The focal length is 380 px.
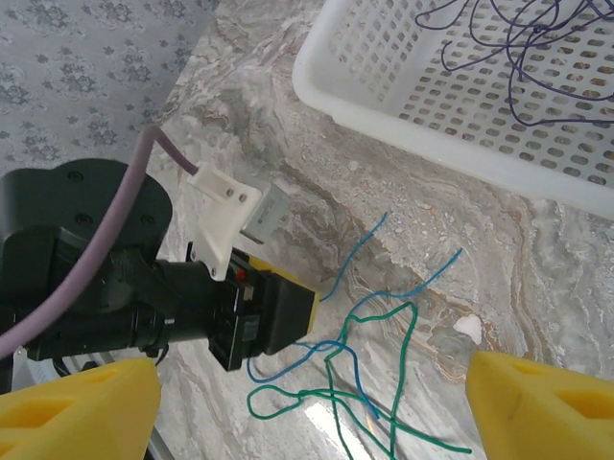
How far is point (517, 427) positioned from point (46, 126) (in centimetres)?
64.8

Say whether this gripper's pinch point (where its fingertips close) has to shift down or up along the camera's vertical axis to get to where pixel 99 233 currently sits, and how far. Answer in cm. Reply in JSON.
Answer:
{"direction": "up", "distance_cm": 3.4}

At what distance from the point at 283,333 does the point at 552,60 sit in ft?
0.958

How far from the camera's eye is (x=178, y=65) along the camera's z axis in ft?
2.054

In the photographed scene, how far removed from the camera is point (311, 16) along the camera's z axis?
1.463ft

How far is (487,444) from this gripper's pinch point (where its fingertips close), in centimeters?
4.3

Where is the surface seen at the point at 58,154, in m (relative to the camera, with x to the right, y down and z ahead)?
(-0.377, -0.114, 0.559)

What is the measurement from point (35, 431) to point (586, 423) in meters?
0.089

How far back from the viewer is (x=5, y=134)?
19.84 inches

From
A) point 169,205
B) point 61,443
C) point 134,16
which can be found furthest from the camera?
point 134,16

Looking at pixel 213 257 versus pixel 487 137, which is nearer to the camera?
pixel 213 257

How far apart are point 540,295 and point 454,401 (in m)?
0.098

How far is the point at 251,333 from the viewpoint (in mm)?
253

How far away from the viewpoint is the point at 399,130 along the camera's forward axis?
0.228m

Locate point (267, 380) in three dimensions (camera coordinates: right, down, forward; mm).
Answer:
(-40, 145, 359)

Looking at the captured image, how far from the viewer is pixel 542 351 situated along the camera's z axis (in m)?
0.252

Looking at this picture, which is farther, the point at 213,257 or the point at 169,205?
the point at 213,257

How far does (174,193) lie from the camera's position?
0.503 metres

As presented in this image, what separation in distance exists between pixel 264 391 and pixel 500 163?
28.8 centimetres

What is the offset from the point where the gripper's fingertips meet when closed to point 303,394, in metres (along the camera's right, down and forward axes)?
(-0.005, 0.111, 0.239)

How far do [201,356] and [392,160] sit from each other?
0.289 meters

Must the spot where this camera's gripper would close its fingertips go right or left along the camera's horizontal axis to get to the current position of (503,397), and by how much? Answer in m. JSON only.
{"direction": "right", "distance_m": 0.040}

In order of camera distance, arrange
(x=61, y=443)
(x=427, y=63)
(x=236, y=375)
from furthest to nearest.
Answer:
(x=236, y=375), (x=427, y=63), (x=61, y=443)

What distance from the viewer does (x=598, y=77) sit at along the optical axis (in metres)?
0.267

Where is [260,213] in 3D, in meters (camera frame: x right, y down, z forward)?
(-0.032, -0.012, 0.252)

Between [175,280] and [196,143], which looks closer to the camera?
[175,280]

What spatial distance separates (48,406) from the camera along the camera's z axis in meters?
0.072
